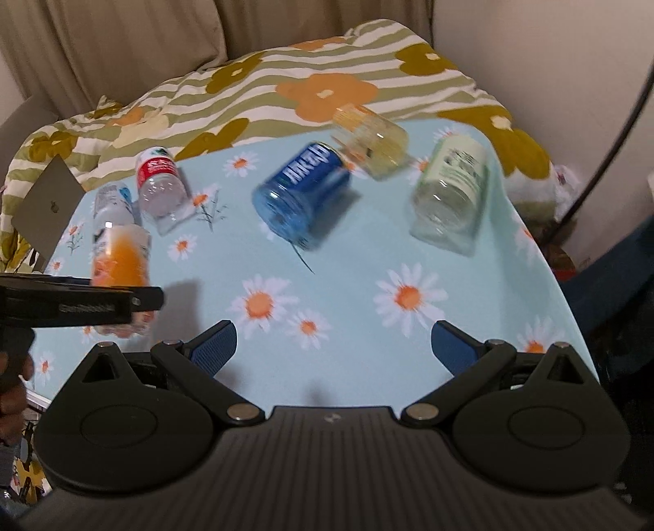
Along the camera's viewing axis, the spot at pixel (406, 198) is 12.4 in out.
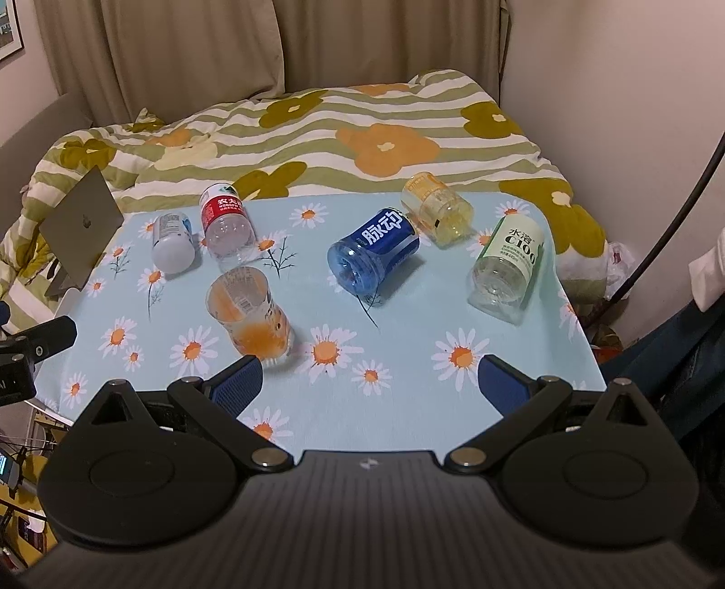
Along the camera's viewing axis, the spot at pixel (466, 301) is 13.9 in out.
